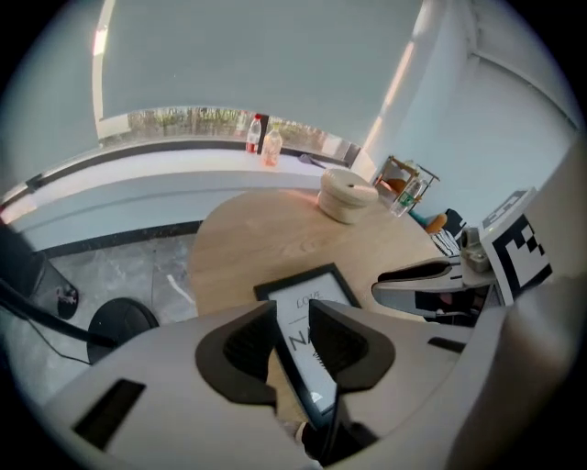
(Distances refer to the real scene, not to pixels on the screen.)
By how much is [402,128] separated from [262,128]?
1.119 m

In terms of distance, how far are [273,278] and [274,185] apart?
629 millimetres

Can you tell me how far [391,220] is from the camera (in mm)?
562

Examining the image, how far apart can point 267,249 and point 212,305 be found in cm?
13.5

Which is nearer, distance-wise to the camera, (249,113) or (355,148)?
(249,113)

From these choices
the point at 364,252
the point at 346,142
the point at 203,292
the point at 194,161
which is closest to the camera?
the point at 203,292

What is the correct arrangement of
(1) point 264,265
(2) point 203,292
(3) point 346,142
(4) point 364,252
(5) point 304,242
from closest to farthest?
(2) point 203,292
(1) point 264,265
(5) point 304,242
(4) point 364,252
(3) point 346,142

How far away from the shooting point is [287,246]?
281 millimetres

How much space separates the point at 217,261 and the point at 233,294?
6.4 centimetres

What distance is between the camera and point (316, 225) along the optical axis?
1.174 feet

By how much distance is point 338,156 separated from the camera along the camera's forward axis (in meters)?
1.271

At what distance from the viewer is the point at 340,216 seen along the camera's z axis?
386 mm

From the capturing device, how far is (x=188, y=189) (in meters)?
0.541

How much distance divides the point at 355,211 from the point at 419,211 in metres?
2.009

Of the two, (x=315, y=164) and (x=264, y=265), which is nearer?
(x=264, y=265)

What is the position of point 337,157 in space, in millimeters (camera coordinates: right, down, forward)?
(431, -769, 1268)

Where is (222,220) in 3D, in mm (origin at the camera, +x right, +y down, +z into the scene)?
(-153, -27, 274)

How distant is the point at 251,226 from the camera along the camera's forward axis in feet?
0.948

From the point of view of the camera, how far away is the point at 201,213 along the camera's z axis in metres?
0.668

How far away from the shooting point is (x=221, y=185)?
1.988 feet

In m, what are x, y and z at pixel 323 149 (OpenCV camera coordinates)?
(0.262, -0.766, 1.134)

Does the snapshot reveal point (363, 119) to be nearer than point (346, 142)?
Yes
